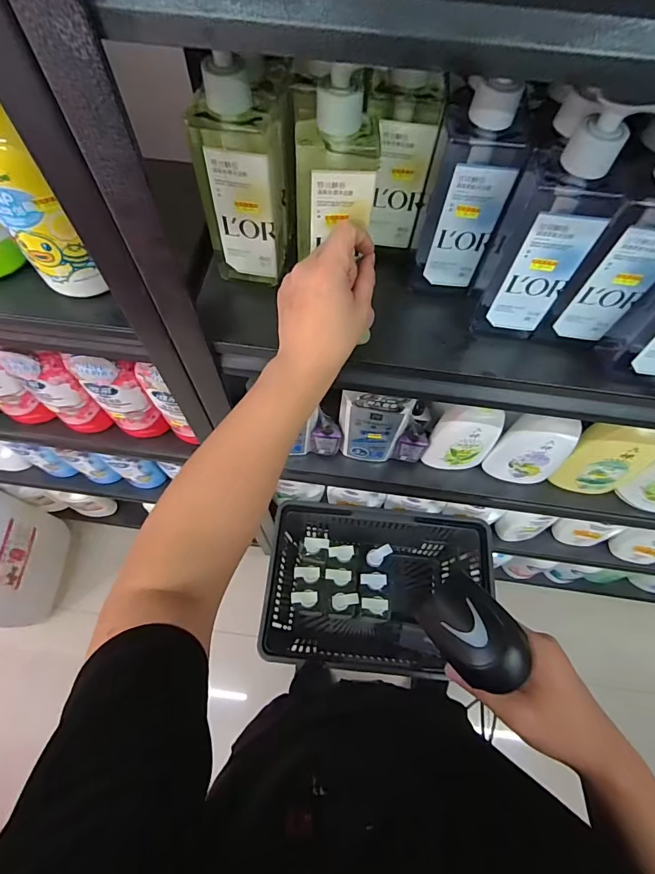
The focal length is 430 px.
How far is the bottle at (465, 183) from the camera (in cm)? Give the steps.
Opposite edges: (501, 79), (448, 289)
Actual size ≈ 20.7 cm
Size in the image = √((501 − 448)² + (289 − 79)²) = 217 px
Depth = focal length × actual size / size in the image = 430 × 20.7 / 217 = 41.0 cm
